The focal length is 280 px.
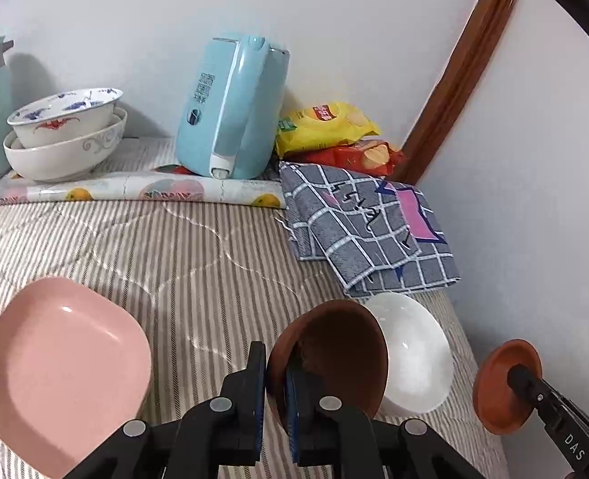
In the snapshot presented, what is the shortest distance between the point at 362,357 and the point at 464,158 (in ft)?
1.829

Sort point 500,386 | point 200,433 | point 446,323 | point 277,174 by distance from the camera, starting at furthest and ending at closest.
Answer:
1. point 277,174
2. point 446,323
3. point 500,386
4. point 200,433

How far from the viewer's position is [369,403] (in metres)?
0.122

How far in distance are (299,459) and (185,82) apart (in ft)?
1.665

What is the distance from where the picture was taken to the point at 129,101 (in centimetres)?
37.7

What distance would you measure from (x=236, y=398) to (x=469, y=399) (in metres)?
0.368

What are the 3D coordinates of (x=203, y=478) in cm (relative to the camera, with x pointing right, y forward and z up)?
(-1.9, 4.0, -5.0)

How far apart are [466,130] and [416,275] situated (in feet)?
1.235

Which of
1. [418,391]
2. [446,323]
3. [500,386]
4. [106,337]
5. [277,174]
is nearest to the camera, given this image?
[500,386]

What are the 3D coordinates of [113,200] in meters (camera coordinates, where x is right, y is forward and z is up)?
(-0.227, 0.296, 0.058)

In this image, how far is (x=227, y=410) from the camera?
65 mm

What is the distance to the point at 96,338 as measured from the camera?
0.168 metres

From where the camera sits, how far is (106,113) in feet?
0.905

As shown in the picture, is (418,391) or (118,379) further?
(418,391)

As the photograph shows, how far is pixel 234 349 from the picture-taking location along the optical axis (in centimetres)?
22.8

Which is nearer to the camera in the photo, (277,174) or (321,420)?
(321,420)

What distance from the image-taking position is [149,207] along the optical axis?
0.309m

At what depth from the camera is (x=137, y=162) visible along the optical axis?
1.204 feet

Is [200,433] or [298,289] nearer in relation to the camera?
[200,433]

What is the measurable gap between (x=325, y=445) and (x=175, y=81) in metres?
0.508

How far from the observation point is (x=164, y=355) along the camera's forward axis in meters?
0.200

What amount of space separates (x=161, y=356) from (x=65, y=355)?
8.6 centimetres

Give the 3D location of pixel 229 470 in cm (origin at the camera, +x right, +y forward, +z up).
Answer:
(-4.7, 15.1, -17.2)
